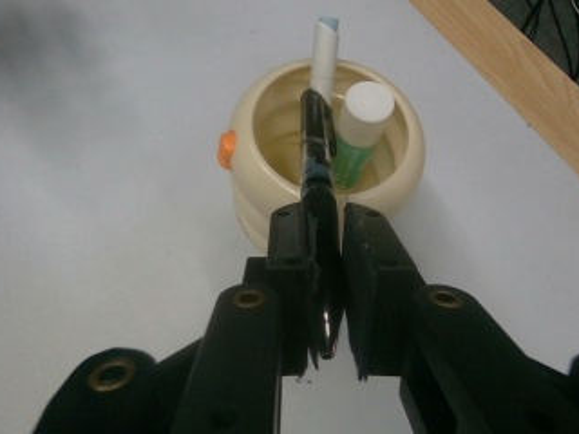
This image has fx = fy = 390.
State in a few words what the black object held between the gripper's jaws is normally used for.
writing

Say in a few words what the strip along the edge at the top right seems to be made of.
light-coloured wood

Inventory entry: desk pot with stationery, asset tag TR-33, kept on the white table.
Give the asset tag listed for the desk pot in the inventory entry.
TR-33

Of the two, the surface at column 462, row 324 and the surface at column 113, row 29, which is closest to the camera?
the surface at column 462, row 324

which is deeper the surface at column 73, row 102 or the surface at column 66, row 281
the surface at column 73, row 102

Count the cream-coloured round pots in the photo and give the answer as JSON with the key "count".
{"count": 1}

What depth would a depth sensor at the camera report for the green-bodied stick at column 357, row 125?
around 0.202 metres

